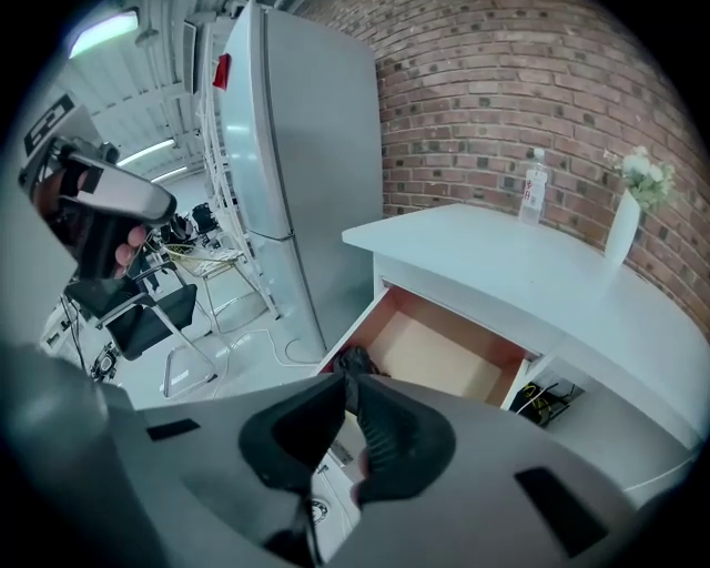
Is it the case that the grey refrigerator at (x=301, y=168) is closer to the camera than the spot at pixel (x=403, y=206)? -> yep
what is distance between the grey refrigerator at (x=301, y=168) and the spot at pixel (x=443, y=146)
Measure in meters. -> 0.532
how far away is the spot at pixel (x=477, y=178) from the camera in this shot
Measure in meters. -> 0.457
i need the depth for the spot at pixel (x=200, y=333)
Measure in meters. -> 1.007
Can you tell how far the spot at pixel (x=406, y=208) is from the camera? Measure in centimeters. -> 73.1
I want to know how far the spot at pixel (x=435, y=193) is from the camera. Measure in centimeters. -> 60.3
